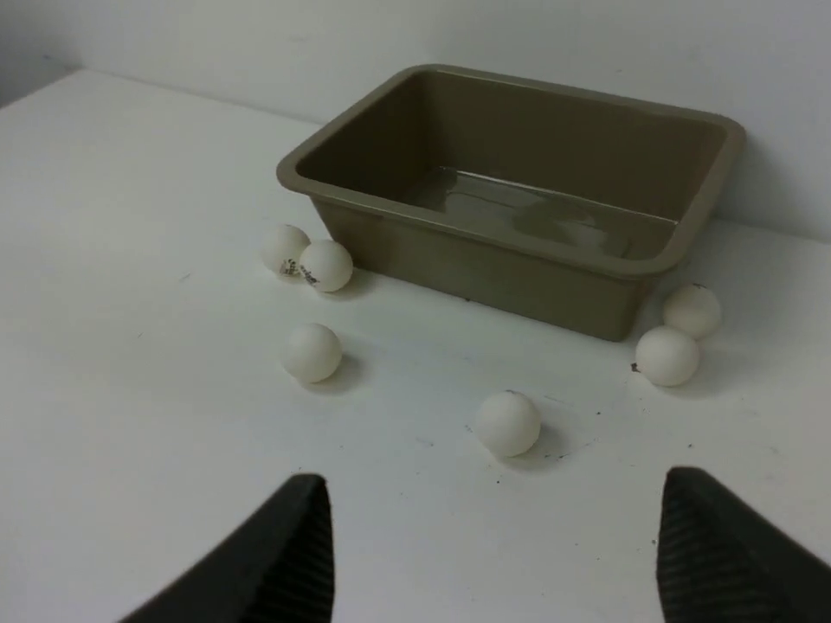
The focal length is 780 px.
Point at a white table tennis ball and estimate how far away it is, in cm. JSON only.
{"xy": [508, 418], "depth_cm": 46.0}
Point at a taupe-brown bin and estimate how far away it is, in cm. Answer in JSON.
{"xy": [515, 191], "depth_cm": 70.7}
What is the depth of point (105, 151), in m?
0.794
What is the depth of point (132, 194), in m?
0.731
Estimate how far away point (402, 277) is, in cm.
61.8
